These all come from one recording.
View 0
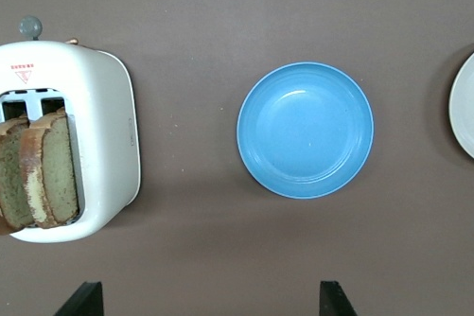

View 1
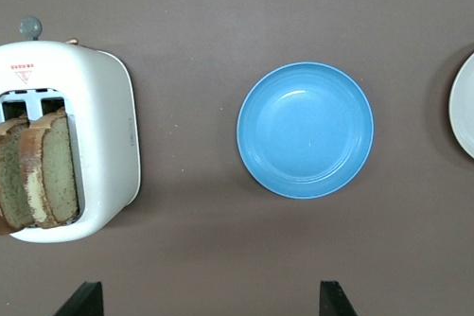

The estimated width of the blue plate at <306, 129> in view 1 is 20.0 centimeters.
